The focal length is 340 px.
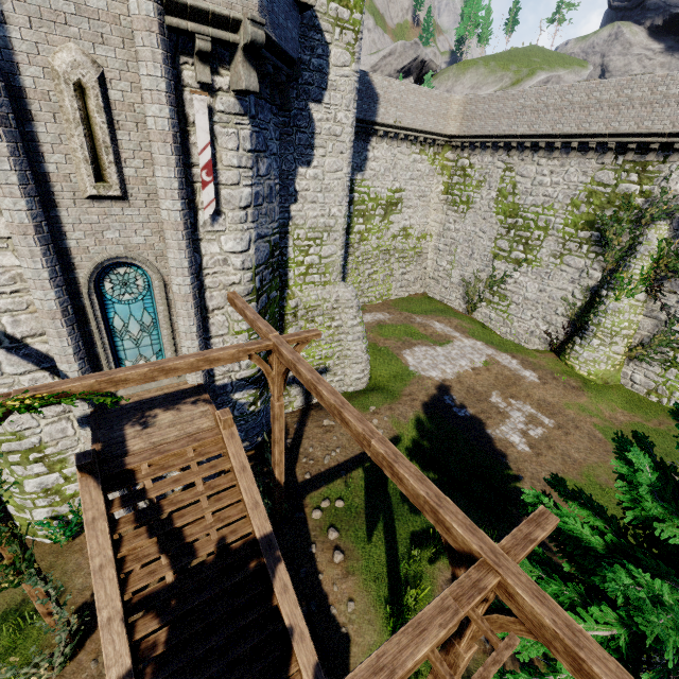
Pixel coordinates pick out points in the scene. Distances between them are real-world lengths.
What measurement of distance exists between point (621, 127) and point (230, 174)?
858 inches

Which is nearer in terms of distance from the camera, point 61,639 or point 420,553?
point 61,639

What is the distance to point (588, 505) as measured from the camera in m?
6.15

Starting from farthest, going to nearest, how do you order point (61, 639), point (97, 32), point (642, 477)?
point (61, 639)
point (97, 32)
point (642, 477)

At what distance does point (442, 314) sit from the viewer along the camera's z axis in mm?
27969

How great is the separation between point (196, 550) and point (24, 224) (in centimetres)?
777

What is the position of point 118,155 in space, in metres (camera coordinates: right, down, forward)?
(-5.08, -4.23, 7.80)

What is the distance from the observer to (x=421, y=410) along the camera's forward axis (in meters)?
17.7

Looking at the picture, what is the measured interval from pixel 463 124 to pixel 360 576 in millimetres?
29860

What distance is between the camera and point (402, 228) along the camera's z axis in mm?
29156

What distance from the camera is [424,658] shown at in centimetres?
323

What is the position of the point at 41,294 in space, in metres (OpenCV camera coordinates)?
(-6.75, -1.02, 7.70)

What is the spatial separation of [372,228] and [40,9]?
2279 cm

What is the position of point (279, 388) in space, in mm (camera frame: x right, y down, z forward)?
(-1548, 1274, 8766)

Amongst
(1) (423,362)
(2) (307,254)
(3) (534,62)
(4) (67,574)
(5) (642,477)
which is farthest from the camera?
(3) (534,62)

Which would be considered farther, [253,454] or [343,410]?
[253,454]

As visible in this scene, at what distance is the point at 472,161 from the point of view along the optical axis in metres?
26.6

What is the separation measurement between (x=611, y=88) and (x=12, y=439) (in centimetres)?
3040

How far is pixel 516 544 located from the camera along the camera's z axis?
4.11 metres

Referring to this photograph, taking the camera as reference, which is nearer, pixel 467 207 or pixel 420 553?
pixel 420 553

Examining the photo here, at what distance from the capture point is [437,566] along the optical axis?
1040cm

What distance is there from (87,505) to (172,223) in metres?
6.61

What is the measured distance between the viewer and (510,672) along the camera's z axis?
5.40 meters
